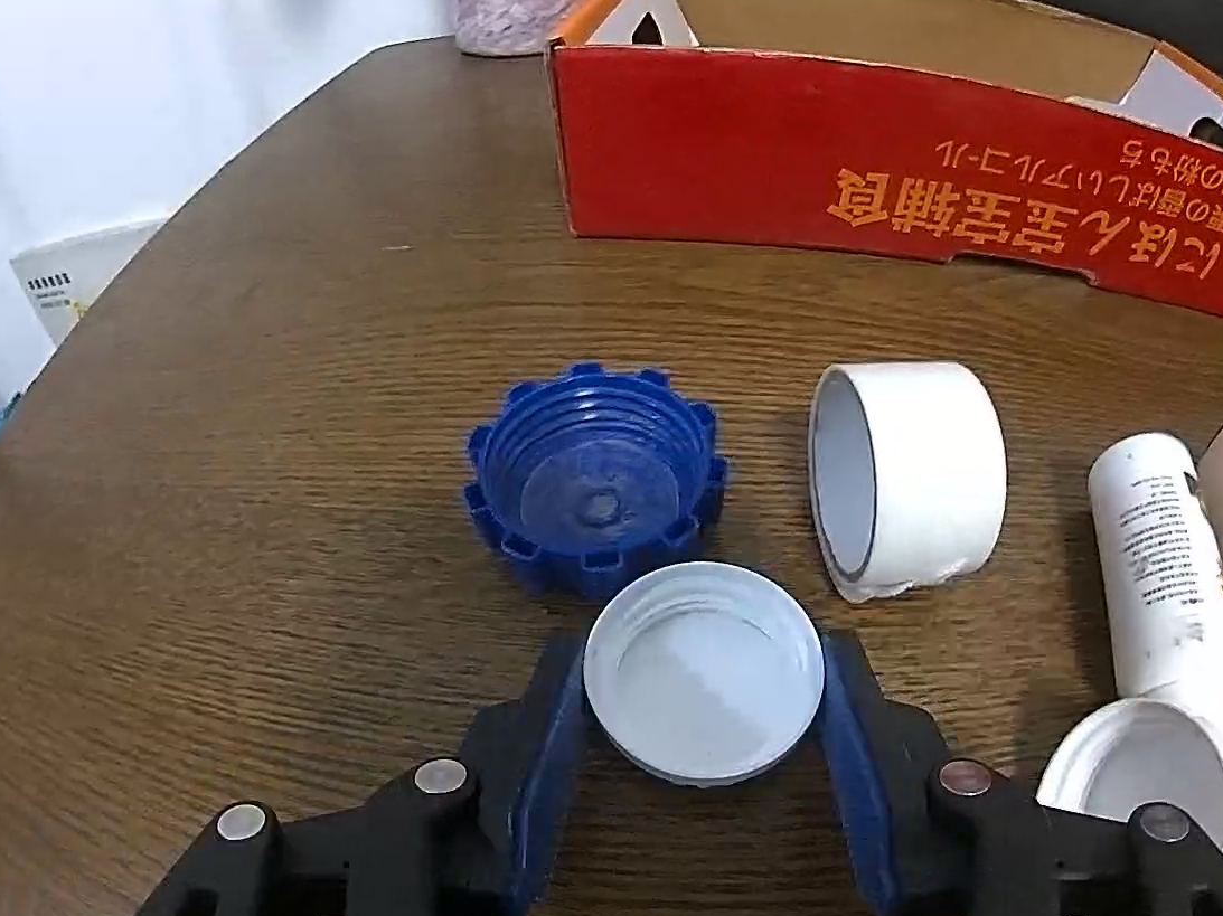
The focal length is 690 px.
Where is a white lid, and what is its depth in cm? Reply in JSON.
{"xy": [703, 664], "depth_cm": 11.4}
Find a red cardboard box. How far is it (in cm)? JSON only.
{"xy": [727, 98], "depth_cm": 17.9}
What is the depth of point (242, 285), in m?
0.215
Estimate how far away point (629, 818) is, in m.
0.110
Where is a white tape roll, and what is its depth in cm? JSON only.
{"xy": [902, 442], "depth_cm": 11.2}
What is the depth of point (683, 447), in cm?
14.5
